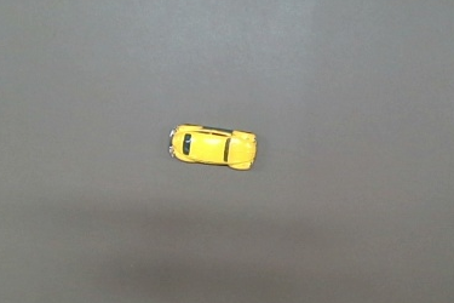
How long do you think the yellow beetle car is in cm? 10.7
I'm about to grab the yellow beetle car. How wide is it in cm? 4.5
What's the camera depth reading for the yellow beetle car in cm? 57.7
